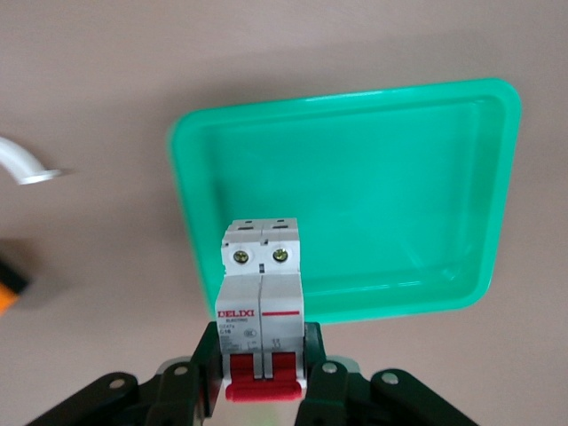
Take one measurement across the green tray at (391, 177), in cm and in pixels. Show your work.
Real span ≈ 33.8 cm
Opposite edges: (187, 224), (507, 190)
Span in the image = √((507 - 187)² + (224 - 190)²) = 322 px
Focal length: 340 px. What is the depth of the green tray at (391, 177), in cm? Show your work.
Distance = focal length × real span / span in the image = 340 × 33.8 / 322 = 35.7 cm
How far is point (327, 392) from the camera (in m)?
0.10
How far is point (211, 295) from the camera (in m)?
0.40
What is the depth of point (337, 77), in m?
0.33
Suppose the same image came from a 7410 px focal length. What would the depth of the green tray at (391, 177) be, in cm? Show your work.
Distance = focal length × real span / span in the image = 7410 × 33.8 / 322 = 777.8 cm
